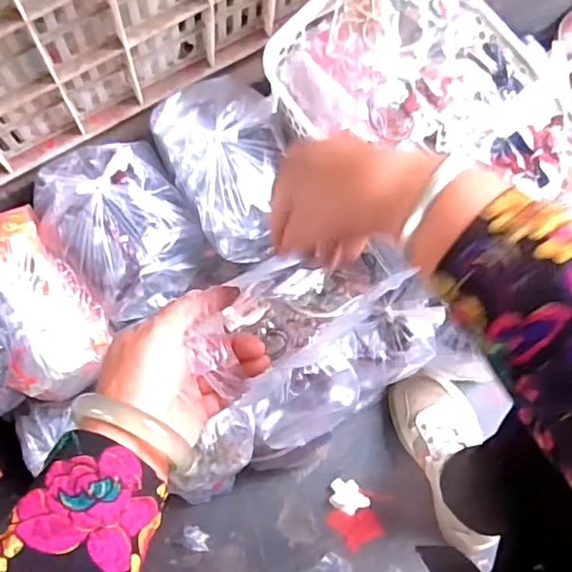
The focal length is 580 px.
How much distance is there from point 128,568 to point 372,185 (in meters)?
0.237

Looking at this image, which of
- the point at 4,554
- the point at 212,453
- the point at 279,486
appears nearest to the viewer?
the point at 4,554

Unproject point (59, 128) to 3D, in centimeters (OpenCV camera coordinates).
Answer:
(-22.5, -14.9, 60.0)

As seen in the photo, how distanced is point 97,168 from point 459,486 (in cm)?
52.0

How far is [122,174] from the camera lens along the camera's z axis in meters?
0.569

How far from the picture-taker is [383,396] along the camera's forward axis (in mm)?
769

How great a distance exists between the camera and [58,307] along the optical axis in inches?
21.73

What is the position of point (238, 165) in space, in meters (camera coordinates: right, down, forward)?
(-0.047, -0.106, 0.576)

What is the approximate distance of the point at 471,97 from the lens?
579 millimetres

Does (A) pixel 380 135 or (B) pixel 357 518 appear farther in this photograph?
(B) pixel 357 518

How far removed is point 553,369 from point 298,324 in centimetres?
30.0

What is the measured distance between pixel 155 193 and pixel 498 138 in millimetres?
320

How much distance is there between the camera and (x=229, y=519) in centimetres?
71.3

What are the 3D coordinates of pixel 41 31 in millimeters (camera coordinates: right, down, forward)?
(-189, -188, 478)

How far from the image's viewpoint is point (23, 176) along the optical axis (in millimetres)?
610

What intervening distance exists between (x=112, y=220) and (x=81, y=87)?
12.2 cm

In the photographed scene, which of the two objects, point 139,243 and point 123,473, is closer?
point 123,473

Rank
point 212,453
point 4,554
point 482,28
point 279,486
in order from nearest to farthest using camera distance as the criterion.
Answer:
point 4,554 < point 212,453 < point 482,28 < point 279,486

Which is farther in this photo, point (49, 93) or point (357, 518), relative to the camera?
point (357, 518)

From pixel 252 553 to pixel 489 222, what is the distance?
1.874 ft

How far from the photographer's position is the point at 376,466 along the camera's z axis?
754 mm

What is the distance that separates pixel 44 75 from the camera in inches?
20.49

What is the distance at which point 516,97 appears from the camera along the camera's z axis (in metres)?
0.586
